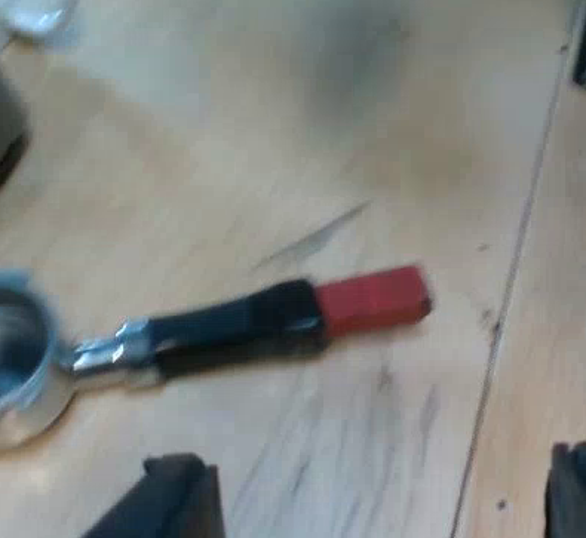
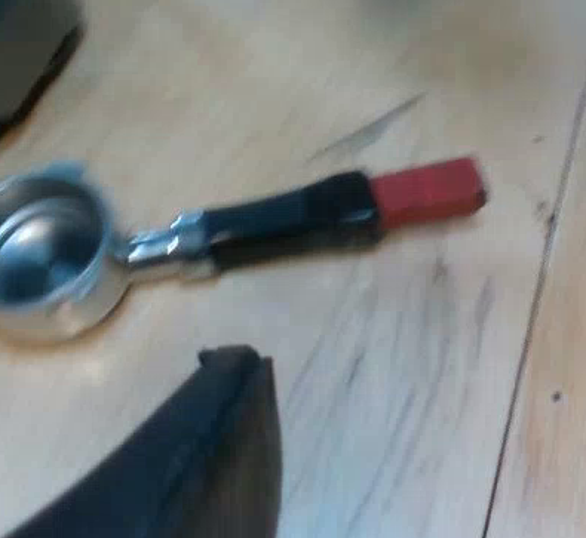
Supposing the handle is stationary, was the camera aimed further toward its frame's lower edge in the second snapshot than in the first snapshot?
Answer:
yes
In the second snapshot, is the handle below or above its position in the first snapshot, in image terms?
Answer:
above
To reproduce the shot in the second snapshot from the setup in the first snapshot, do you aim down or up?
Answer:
down
